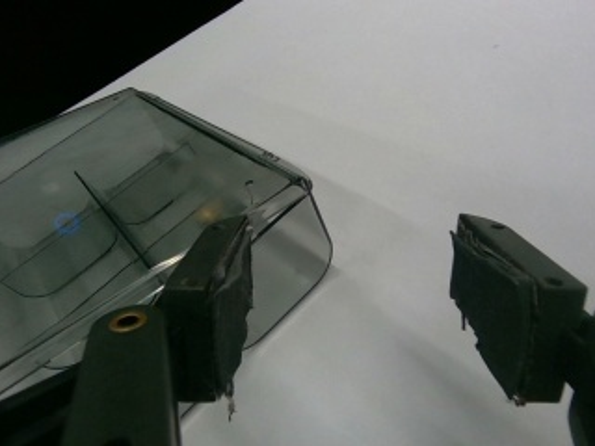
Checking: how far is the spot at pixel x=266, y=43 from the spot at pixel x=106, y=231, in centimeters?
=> Around 22.7 centimeters, point to point.
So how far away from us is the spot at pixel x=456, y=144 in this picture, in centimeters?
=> Approximately 19.7 centimeters.
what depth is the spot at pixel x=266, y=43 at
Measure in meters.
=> About 0.370 meters from the camera.
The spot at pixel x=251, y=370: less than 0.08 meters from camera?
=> No.
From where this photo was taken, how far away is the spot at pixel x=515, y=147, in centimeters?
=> The depth is 18.2 centimeters.
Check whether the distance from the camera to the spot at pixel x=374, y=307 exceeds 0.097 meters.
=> Yes.
